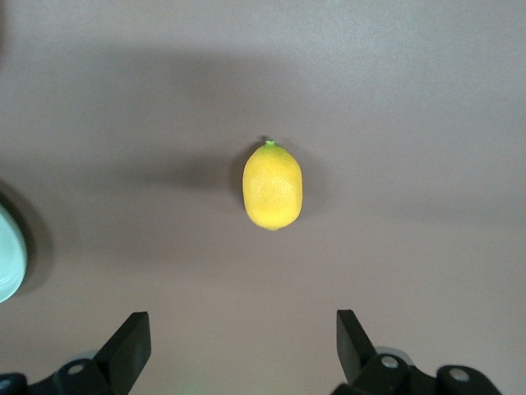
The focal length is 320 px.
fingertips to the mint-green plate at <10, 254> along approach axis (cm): 23
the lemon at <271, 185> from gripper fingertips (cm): 15
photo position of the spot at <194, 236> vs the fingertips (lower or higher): higher
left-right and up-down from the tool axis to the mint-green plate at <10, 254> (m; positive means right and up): -0.30, -0.04
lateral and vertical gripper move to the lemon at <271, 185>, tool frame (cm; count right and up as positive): 2, 6
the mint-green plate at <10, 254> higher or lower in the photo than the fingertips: higher
